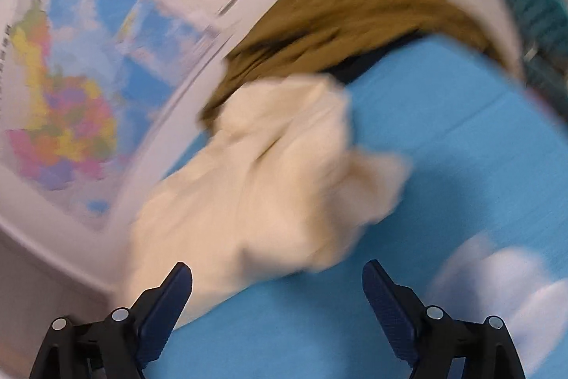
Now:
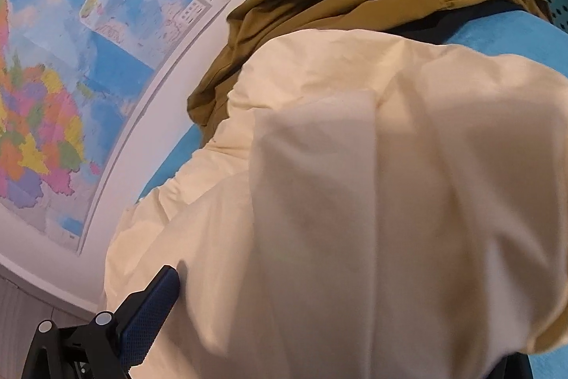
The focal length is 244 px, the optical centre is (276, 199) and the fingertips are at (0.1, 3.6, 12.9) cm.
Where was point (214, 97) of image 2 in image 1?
[213, 115]
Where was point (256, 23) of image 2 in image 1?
[242, 63]
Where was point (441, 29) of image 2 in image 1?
[360, 66]
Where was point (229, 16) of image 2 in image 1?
[226, 56]
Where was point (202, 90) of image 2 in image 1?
[206, 109]
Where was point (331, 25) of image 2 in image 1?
[283, 71]
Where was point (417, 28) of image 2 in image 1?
[343, 67]
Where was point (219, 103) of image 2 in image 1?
[217, 119]
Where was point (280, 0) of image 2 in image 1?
[258, 47]
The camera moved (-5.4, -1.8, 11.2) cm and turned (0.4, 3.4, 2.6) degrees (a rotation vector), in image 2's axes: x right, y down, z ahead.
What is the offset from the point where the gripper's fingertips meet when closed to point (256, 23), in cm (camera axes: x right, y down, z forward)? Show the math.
Same point in image 1: (242, 63)
Lens distortion: too large to triangulate
Depth by eye ≈ 18.2 cm
Right of the camera ≈ -1.8 cm
Down from the camera ≈ -16.3 cm
Offset = (right, down, depth) − fingertips = (-1.8, -16.3, 18.2) − (0.1, 3.6, 12.9) = (-1.9, -19.9, 5.3) cm
Would the fingertips close on that exact spot? no
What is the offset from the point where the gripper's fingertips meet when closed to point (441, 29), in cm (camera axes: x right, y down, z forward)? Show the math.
Same point in image 1: (360, 66)
Lens distortion: too large to triangulate
Depth by eye ≈ 11.5 cm
Right of the camera ≈ 12.3 cm
Down from the camera ≈ -12.6 cm
Offset = (right, down, depth) − fingertips = (12.3, -12.6, 11.5) − (0.1, 3.6, 12.9) = (12.2, -16.2, -1.4) cm
Would the fingertips close on that exact spot? no
